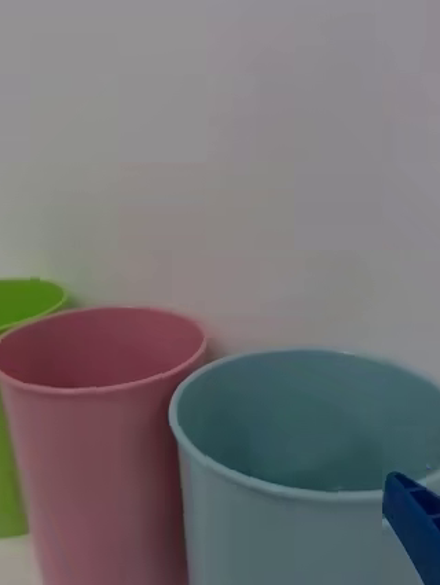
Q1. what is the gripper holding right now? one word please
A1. nothing

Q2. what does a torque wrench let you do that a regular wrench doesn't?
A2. it lets you tighten a bolt to a specific torque.

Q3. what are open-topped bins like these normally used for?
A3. holding trash

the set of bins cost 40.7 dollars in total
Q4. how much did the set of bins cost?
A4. 40.7 dollars

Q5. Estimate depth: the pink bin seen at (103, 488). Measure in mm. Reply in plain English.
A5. In this image, the depth of the pink bin seen at (103, 488) is roughly 357 millimeters.

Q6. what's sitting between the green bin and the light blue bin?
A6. a pink bin

